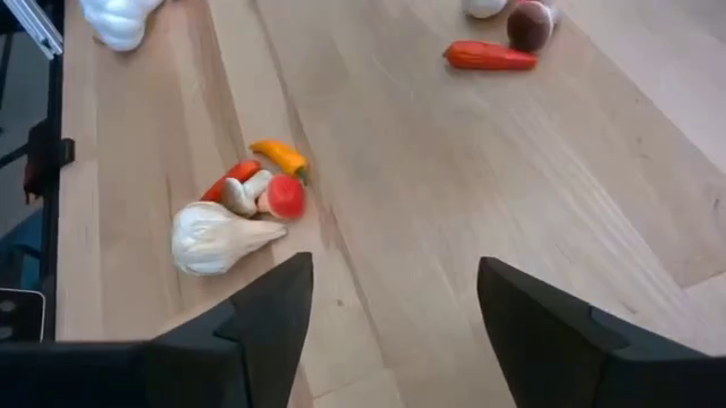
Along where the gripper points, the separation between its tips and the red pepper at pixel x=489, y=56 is 5.9 in.
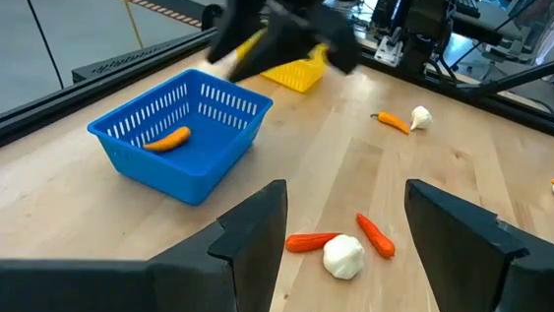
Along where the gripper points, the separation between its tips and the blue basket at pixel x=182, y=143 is 9.5 in.
